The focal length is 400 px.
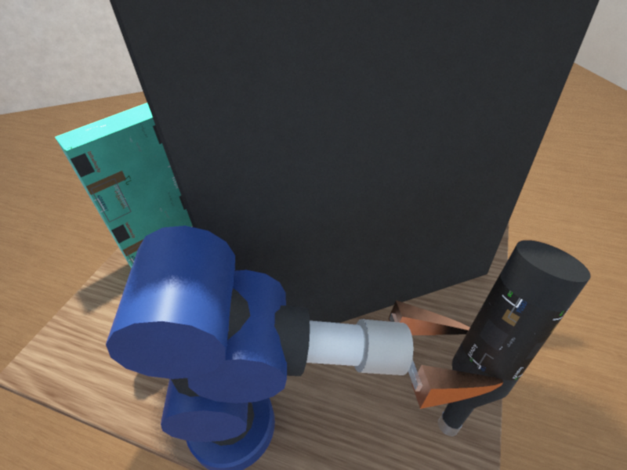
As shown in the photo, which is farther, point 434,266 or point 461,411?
point 434,266

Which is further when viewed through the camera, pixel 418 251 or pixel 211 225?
pixel 418 251

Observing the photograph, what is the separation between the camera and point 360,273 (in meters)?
0.659

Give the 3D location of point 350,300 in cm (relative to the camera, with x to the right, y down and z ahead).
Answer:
(6.6, 11.5, 70.4)

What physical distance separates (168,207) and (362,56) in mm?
534

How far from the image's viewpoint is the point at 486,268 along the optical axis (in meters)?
0.788

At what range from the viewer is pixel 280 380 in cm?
41.0

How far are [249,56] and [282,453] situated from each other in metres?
0.537

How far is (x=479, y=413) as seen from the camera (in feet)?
2.027

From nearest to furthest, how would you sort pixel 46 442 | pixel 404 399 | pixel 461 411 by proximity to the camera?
1. pixel 461 411
2. pixel 404 399
3. pixel 46 442

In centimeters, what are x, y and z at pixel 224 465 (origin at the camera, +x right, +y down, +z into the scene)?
(-12.3, 32.0, 55.4)

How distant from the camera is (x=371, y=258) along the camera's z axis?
64.1cm

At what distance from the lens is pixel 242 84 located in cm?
38.6

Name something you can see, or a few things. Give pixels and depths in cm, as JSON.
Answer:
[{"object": "bottle", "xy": [515, 322], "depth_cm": 43.6}, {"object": "box", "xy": [126, 176], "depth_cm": 70.6}]

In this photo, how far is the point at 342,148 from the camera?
18.73 inches

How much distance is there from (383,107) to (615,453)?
5.182 ft

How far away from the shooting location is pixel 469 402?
517 millimetres

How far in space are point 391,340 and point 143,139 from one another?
532mm
